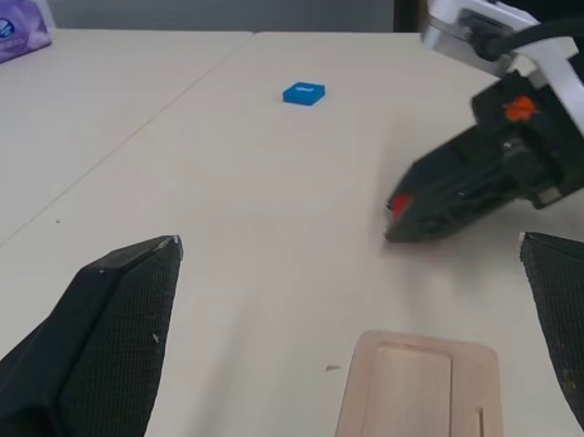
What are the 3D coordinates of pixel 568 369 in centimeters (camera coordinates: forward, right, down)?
(8.5, 4.8, 2.7)

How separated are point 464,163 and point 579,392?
0.180 meters

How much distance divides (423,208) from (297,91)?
0.259m

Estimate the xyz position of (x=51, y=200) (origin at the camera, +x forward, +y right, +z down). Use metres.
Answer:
(0.385, -0.184, -0.014)

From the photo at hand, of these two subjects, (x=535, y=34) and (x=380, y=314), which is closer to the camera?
(x=535, y=34)

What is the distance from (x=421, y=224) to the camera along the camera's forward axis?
0.272m

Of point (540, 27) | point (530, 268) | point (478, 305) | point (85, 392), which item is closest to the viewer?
point (85, 392)

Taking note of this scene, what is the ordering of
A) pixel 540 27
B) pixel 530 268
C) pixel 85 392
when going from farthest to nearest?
pixel 540 27, pixel 530 268, pixel 85 392

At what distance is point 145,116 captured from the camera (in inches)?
19.64

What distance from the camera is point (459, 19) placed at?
211mm

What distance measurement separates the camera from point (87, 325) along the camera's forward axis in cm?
6.7

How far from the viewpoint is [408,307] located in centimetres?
25.4

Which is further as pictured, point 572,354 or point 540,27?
point 540,27

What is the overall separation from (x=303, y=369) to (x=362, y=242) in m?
0.095

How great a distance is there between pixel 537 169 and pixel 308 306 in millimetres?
132

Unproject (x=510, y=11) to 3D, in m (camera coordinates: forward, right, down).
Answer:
(0.207, 0.094, -0.089)

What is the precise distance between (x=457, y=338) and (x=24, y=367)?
212mm

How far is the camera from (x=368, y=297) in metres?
0.262

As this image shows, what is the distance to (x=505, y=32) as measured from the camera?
0.679 feet

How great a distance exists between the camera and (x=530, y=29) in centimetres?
18.4

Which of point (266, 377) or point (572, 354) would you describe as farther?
point (266, 377)

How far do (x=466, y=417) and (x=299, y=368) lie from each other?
75 millimetres

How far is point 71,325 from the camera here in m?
0.067
